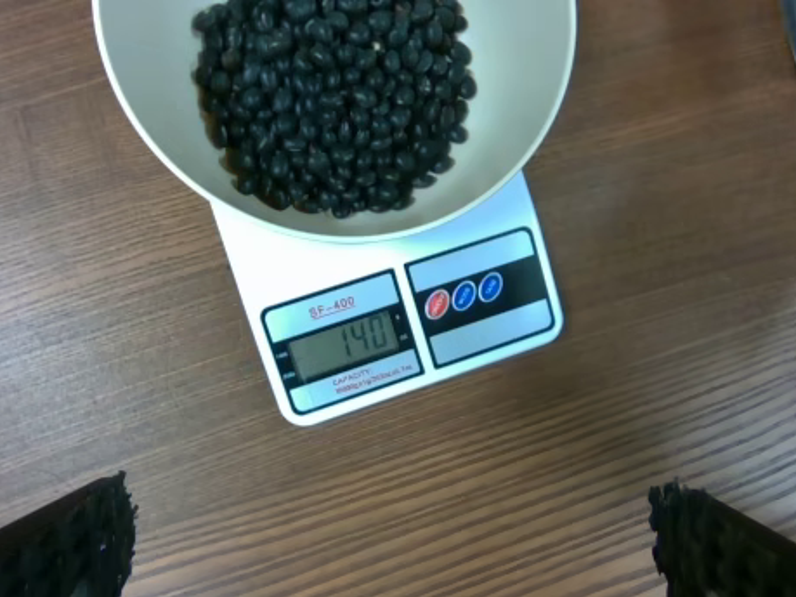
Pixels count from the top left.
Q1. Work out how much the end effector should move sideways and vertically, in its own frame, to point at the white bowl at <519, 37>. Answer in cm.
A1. 4.7 right; 7.3 up

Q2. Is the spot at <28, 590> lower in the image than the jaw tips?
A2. yes

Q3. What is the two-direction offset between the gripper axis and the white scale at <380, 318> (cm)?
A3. 1.3 left; 5.3 down

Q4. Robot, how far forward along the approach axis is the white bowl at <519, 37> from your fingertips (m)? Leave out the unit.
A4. 0.193

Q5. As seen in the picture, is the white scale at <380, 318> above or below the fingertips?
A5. above

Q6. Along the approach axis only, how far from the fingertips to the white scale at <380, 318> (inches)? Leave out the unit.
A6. 7.1

